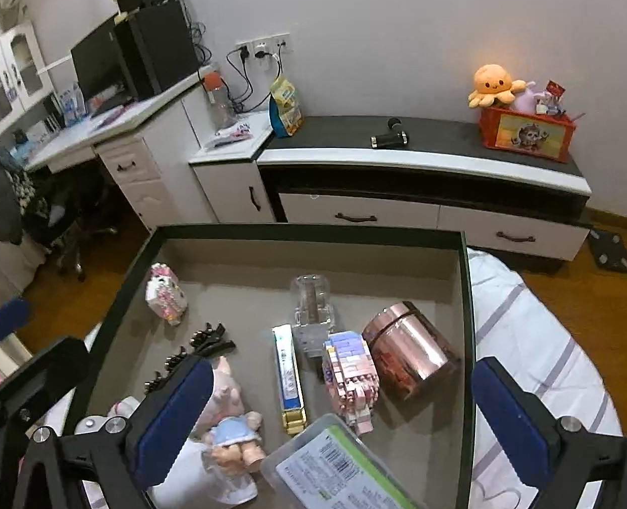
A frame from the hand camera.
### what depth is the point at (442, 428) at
16.7 cm

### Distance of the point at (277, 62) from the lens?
108.8 cm

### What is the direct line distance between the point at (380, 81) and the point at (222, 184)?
74.2 cm

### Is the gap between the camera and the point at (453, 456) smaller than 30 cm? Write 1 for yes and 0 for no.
1

